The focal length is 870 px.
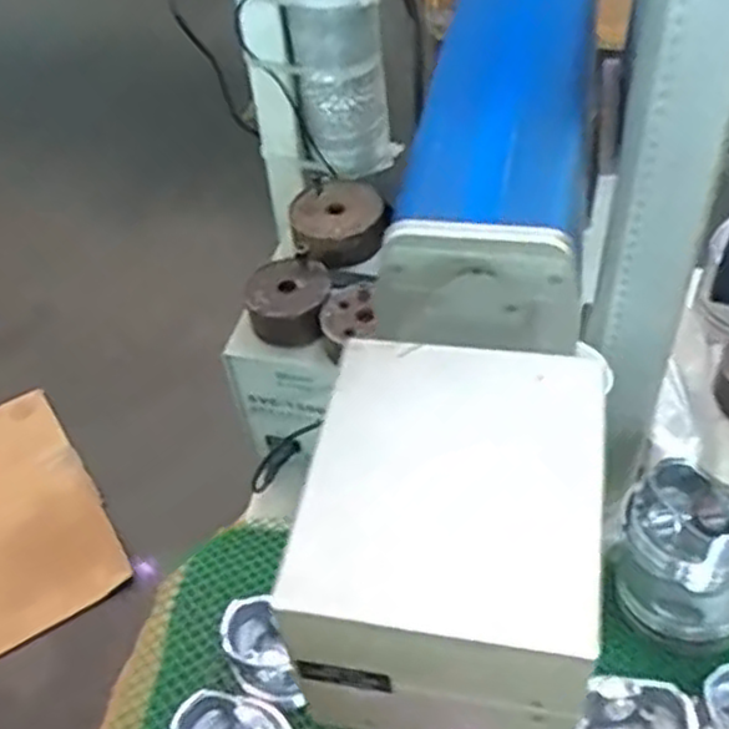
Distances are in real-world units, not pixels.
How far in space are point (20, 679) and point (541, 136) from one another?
136.7cm

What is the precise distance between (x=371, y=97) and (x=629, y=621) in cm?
51.3

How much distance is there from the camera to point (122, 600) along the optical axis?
59.47 inches

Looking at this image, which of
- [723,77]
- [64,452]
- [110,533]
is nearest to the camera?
[723,77]

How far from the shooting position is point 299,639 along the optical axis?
26.7cm

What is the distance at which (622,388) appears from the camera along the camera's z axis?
61.3cm

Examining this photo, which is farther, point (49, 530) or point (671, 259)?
point (49, 530)

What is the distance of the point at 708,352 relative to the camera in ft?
2.57

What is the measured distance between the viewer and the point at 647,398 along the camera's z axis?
0.63 m

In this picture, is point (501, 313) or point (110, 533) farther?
point (110, 533)

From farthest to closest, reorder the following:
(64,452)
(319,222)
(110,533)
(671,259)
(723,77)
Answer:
(64,452) > (110,533) > (319,222) > (671,259) > (723,77)

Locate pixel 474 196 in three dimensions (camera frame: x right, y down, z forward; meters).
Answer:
(0.050, -0.077, 0.402)

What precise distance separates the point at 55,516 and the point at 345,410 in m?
1.47

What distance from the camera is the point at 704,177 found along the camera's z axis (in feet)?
1.65

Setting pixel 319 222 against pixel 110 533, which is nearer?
pixel 319 222

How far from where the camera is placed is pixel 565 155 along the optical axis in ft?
1.43

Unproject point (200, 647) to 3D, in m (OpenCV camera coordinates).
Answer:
(-0.128, 0.220, 0.670)

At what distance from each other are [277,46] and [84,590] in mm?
1068

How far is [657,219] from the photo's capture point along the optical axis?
0.53 meters

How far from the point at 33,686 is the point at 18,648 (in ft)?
0.23

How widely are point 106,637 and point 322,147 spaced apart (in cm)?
100.8

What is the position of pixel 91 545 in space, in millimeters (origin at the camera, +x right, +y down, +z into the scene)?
(-502, 332, 1585)

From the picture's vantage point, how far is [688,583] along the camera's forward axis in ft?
1.96
